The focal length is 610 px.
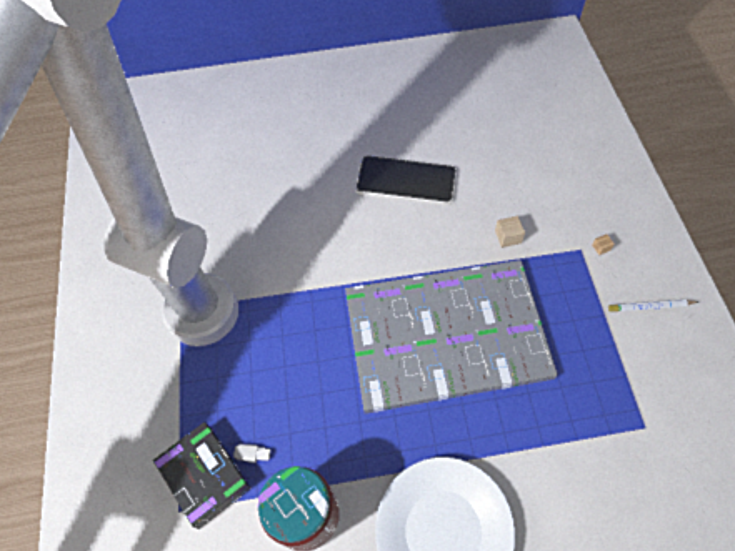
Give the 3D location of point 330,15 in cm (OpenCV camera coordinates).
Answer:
(-6.1, -43.7, 101.7)

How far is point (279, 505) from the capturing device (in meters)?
0.634

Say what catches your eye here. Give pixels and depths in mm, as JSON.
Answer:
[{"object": "phone", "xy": [405, 180], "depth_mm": 934}, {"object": "book", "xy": [447, 337], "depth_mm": 805}, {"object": "jar", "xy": [299, 508], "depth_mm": 632}]

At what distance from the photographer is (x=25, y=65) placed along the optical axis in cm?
43.1

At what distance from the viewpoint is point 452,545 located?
70.6cm

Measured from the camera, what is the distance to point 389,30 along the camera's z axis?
1065 mm

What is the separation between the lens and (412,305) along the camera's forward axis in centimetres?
82.8

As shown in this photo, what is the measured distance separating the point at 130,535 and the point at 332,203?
49.7 centimetres

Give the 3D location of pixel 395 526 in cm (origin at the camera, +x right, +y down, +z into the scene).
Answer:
(3.3, 28.5, 71.3)

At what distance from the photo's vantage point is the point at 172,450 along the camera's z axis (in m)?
0.744

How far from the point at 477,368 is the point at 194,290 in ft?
1.189

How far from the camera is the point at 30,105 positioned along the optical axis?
6.075ft

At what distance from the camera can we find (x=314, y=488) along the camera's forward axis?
63.9cm
